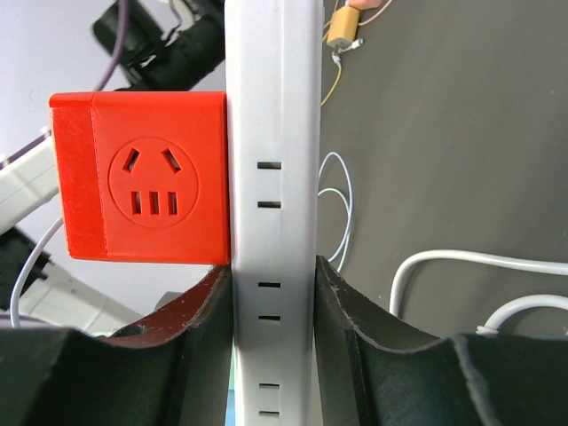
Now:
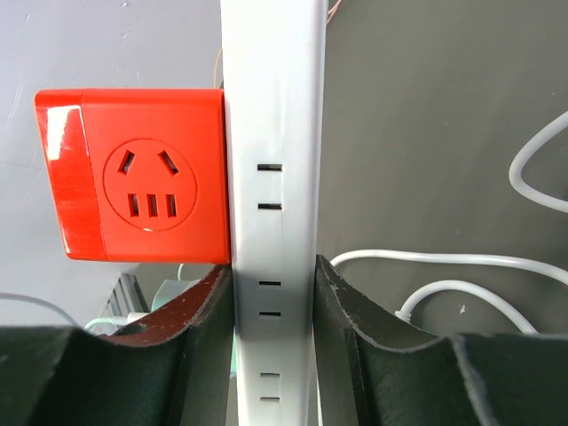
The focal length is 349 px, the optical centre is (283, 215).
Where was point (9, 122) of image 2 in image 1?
hidden
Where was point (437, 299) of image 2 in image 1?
[532, 316]
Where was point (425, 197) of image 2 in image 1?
[520, 189]
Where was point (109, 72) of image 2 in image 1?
hidden
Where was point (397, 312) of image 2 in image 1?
[480, 327]
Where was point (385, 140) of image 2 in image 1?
[471, 120]
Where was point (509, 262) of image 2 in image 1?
out of view
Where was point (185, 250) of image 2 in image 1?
moved
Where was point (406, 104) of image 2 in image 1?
[498, 73]
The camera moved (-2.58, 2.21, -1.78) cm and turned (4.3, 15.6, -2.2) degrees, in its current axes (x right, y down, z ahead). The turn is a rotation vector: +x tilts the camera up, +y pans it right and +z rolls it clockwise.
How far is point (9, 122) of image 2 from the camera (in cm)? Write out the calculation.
Same point in image 1: hidden, so can't triangulate
Depth: about 59.1 cm
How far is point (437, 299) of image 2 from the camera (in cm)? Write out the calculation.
Same point in image 1: (532, 316)
Lens distortion: small
Corrected for the turn = (532, 316) rotated by (-4.3, -15.6, 2.2) degrees = (409, 336)
Parallax in y = 336 - 299 = 37 px
Pixels from centre = 336 - 215 = 121 px
Depth = (focal length * move down - pixels from centre * move ahead) / parallax = (349 * 2.21 - 121 * (-1.78)) / 37 = (771.29 - (-215.38)) / 37 = 986.67 / 37 = 26.7 cm
